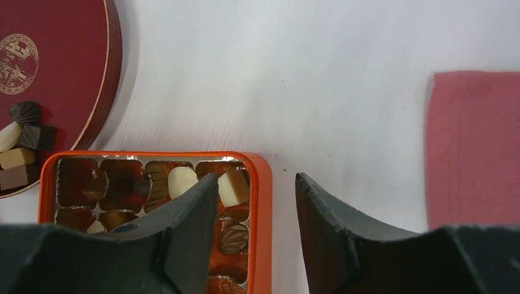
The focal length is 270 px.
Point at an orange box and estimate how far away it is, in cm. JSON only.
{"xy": [259, 184], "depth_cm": 18.1}
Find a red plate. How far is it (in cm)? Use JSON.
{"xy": [60, 35], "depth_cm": 28.7}
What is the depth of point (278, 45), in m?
0.235
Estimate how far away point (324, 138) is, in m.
0.221
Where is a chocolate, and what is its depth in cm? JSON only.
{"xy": [26, 110], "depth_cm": 27.7}
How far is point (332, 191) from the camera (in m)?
0.218
